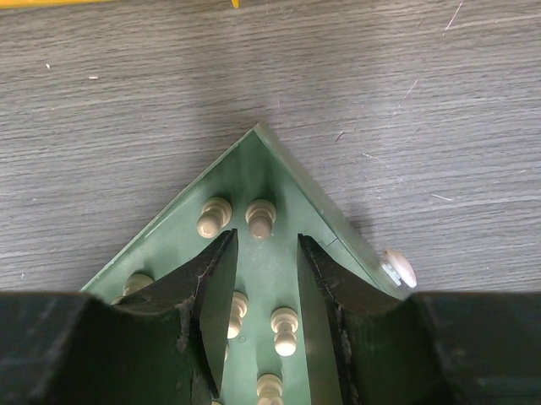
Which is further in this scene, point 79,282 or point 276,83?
point 79,282

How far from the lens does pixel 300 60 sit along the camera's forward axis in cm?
15.8

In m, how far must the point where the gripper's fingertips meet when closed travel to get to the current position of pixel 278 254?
0.039

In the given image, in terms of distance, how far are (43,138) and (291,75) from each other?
0.427ft

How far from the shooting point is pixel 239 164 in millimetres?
169

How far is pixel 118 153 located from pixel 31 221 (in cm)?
6.6

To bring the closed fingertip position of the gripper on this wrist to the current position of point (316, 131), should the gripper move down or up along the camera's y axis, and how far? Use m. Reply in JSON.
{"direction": "up", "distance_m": 0.054}

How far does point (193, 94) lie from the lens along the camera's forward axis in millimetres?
163

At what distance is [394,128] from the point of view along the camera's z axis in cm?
16.8

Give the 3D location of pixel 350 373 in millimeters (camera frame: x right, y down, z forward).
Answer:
(15, 32, 62)

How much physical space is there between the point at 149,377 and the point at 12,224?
17.8 cm

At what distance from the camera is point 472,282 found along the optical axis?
194 mm

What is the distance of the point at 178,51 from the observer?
6.18 inches

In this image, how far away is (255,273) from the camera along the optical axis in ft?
0.624

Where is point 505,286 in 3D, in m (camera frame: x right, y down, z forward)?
(0.139, 0.050, 0.195)

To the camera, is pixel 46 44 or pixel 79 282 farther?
pixel 79 282

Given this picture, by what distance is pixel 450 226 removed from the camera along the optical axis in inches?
7.23

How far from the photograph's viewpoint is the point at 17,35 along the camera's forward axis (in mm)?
154

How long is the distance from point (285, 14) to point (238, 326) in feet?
0.513

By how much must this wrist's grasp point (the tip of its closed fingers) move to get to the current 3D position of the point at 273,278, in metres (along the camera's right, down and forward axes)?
(0.004, 0.026, 0.042)

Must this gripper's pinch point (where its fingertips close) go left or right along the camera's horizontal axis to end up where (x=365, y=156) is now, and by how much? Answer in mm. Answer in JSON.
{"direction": "right", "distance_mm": 52}

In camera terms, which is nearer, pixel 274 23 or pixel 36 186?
pixel 274 23

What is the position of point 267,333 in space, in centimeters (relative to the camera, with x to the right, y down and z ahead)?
(-0.3, 8.1, 20.2)

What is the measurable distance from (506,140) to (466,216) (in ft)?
0.145

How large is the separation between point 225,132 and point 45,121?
91mm
